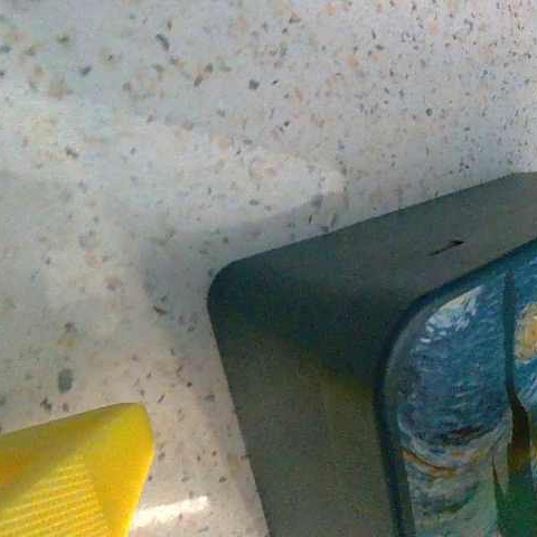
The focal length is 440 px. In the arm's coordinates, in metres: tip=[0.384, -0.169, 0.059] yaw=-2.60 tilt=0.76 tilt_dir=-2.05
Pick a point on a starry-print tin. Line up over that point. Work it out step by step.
Starry-print tin: at (314, 324)
Spot straight below the gripper: (341, 427)
Offset right in the image ≈ -0.010 m
Offset up in the image ≈ 0.025 m
Image right, in the arm's axes = (cos(yaw), sin(yaw)) = (cos(-2.60), sin(-2.60)) = (-0.857, -0.516)
Image up, in the arm's axes = (-sin(yaw), cos(yaw)) = (0.516, -0.857)
Move = offset right × image right + offset up × image up = -0.010 × (-0.857, -0.516) + 0.025 × (0.516, -0.857) = (0.021, -0.016) m
Target = tip + move = (0.384, -0.169) + (0.021, -0.016) = (0.405, -0.185) m
Distance to move = √(0.021² + (-0.016)²) = 0.026 m
Lined up to begin with (within 0.02 m)? 0.026 ≥ 0.02, so no
